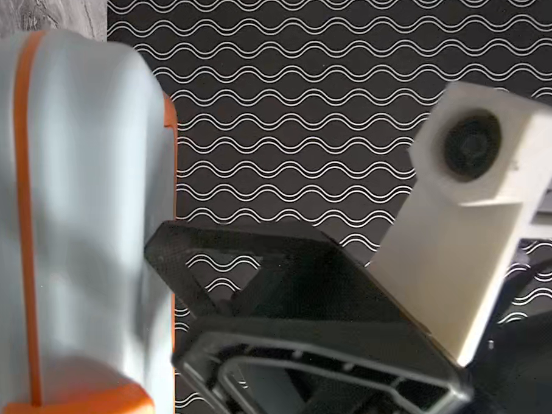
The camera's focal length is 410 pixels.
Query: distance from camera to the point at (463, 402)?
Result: 13.6 cm.
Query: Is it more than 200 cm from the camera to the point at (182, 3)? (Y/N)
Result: N.
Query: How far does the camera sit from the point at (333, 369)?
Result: 12.9 cm.
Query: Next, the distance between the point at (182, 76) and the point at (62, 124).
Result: 71.5 cm.
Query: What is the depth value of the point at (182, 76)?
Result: 75.5 cm.
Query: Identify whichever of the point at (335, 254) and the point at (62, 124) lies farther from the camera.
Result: The point at (335, 254).
